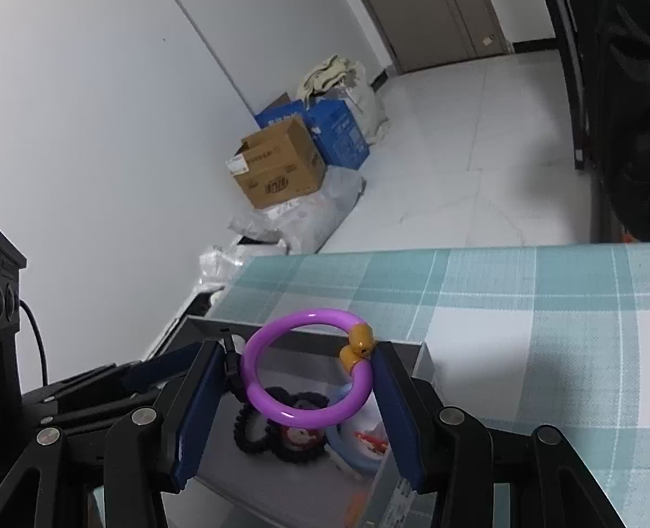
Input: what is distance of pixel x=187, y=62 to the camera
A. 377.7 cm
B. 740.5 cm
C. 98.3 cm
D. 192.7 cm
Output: C.
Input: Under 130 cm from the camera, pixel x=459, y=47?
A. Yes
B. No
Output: B.
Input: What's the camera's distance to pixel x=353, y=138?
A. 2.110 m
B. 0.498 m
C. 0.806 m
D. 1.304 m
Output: D.
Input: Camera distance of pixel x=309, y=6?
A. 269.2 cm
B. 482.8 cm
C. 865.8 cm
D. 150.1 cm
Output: D.
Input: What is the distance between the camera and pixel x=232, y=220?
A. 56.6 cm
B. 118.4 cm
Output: B.
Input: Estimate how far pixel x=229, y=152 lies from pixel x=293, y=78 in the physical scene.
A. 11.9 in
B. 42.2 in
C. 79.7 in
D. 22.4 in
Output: D.
